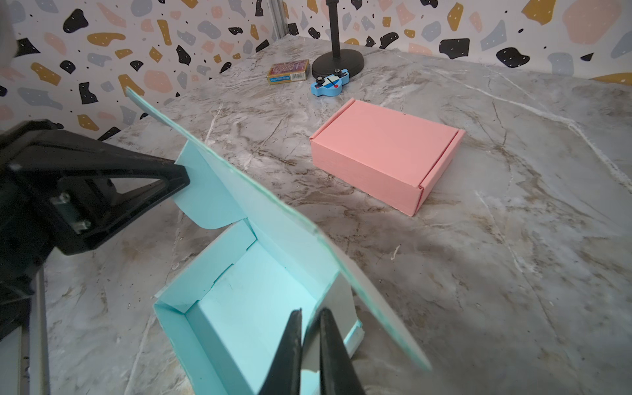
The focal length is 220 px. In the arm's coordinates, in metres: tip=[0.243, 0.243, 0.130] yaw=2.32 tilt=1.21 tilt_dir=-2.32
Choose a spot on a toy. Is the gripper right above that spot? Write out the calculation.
Toy: at (328, 85)
Going straight down, the gripper lands at: (308, 321)
Gap right in the picture ≈ 0.022 m
Gap up in the picture ≈ 0.402 m
Picture right, in the arm's axes = (cos(yaw), sin(yaw)) = (cos(2.32), sin(2.32)) = (-0.681, 0.732)
Picture up, in the arm's axes = (-sin(yaw), cos(yaw)) = (-0.732, -0.681)
Move = gap right × picture right + gap up × picture up = 0.022 × (-0.681, 0.732) + 0.402 × (-0.732, -0.681) = (-0.309, -0.258) m
Target = tip + move = (0.243, 0.243) + (-0.309, -0.258) = (-0.066, -0.015) m
Length of the move = √((-0.309)² + (-0.258)²) = 0.403 m
Lined up (within 0.02 m)? 0.403 ≥ 0.02, so no
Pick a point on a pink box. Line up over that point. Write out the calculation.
Pink box: at (389, 151)
Going straight down, the gripper lands at: (308, 321)
Gap right in the picture ≈ 0.081 m
Gap up in the picture ≈ 0.178 m
Picture right, in the arm's axes = (cos(yaw), sin(yaw)) = (cos(2.32), sin(2.32)) = (-0.681, 0.732)
Picture up, in the arm's axes = (-sin(yaw), cos(yaw)) = (-0.732, -0.681)
Move = gap right × picture right + gap up × picture up = 0.081 × (-0.681, 0.732) + 0.178 × (-0.732, -0.681) = (-0.185, -0.062) m
Target = tip + move = (0.243, 0.243) + (-0.185, -0.062) = (0.058, 0.181) m
Length of the move = √((-0.185)² + (-0.062)²) = 0.195 m
Already lined up (within 0.02 m)? 0.195 ≥ 0.02, so no
